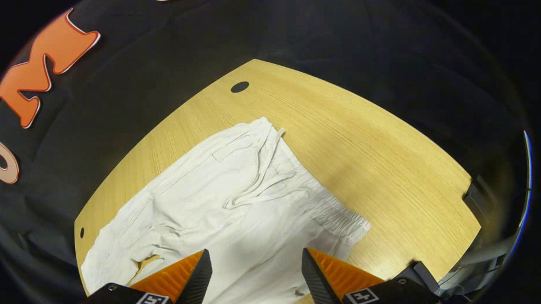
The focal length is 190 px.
The estimated depth of the wooden bench at (371,152) from the camera is 24.1 centimetres.
Comparing pixel (235,161) with the waist at (296,181), the nearer to the camera is the waist at (296,181).
Measured from the camera, the trousers at (237,211) is 23.8 centimetres away.
The distance from the camera to pixel (221,191) is 26.9 centimetres.
The vector from the waist at (296,181) to the wooden bench at (371,152) has a length of 12.1 centimetres.
Pixel (211,55) lies at roughly 46.2 centimetres from the camera.
